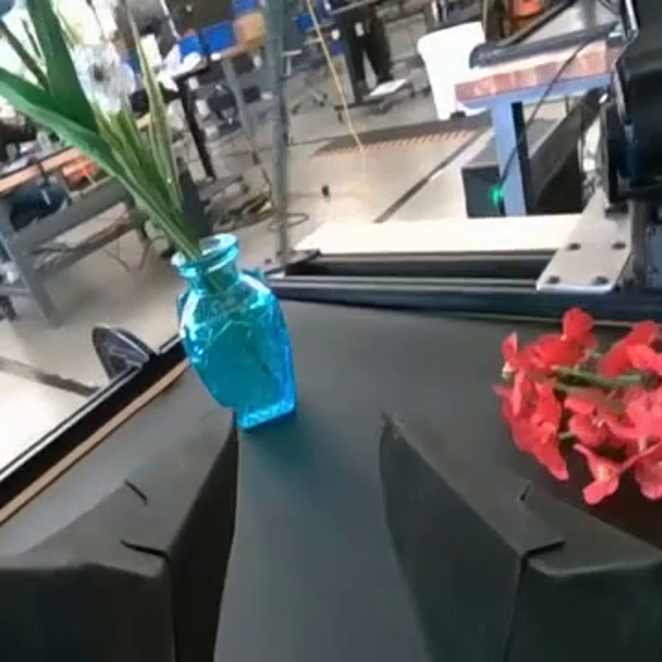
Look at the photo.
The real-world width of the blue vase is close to 6.6 cm.
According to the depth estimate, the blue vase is 38.3 cm from the camera.
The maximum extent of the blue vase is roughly 12.3 cm.
